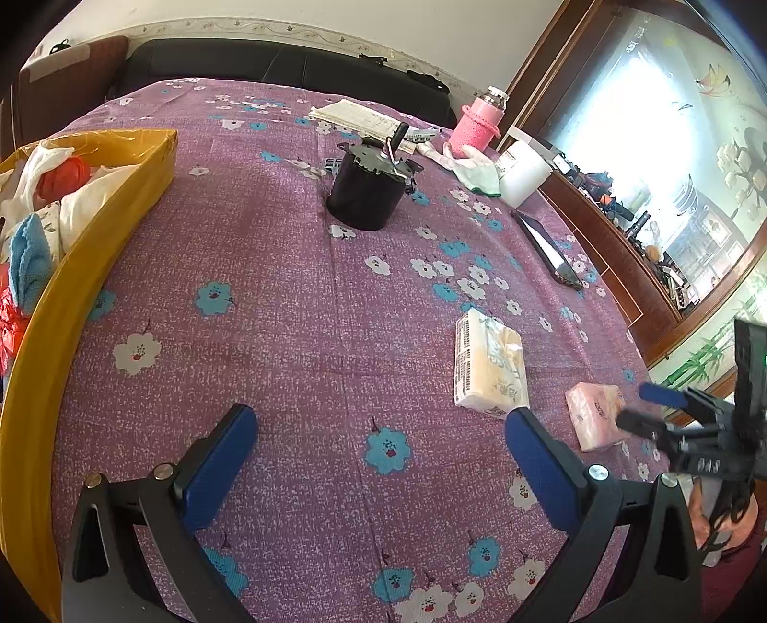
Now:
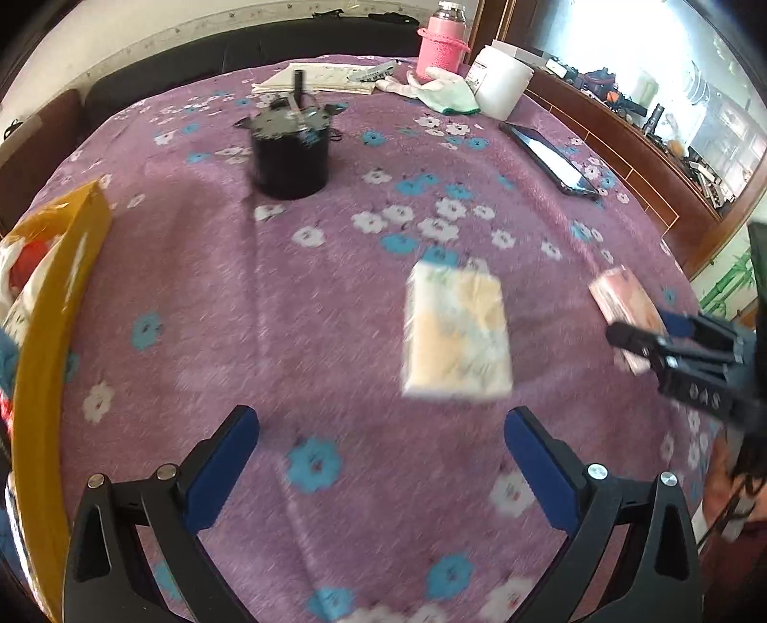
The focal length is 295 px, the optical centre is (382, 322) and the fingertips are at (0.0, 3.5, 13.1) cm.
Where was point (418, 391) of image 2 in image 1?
[473, 400]
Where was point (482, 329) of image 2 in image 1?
[512, 366]
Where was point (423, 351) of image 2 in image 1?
[478, 371]
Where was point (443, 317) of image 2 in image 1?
[489, 350]
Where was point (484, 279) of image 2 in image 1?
[511, 332]
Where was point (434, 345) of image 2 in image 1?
[485, 368]
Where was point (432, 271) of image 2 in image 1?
[480, 317]
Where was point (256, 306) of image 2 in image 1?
[337, 310]
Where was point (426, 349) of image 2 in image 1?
[480, 370]
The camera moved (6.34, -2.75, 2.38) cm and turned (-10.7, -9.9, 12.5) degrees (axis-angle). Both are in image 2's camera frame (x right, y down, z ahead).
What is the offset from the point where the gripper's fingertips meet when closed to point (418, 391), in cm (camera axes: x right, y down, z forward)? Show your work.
Same point in image 1: (473, 400)
Lens distortion: small
With the camera's turn undone = (473, 400) rotated by (10.7, 9.9, -12.5) degrees = (539, 319)
Shift in x = 539 - 418 = 121 px
Pixels from centre = 539 - 382 = 157 px
Depth = (focal length * move right - pixels from centre * move ahead) / shift = (295 * 6.34 - 157 * 2.38) / 121 = (1870.3 - 373.66) / 121 = 1496.64 / 121 = 12.4 cm
Right of the camera = (x - centre x) * depth / focal length = (418 - 382) * 12.4 / 295 = 1.5 cm
Down from the camera = (y - centre y) * depth / focal length = (391 - 322) * 12.4 / 295 = 2.9 cm
From the fingertips = (right, down, depth) - fingertips = (1.5, 2.9, 12.4) - (0.0, 3.5, 13.1) = (1.5, -0.6, -0.7) cm
Between the fingers? yes
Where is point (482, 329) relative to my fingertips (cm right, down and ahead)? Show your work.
Same point in image 1: (512, 366)
Lens distortion: too large to triangulate
Estimated depth ≈ 13.0 cm
Right of the camera ≈ 4.6 cm
Down from the camera ≈ 0.3 cm
From the fingertips = (right, down, depth) - fingertips = (4.6, 0.3, 13.0) - (0.0, 3.5, 13.1) = (4.6, -3.2, -0.1) cm
Between the fingers? no
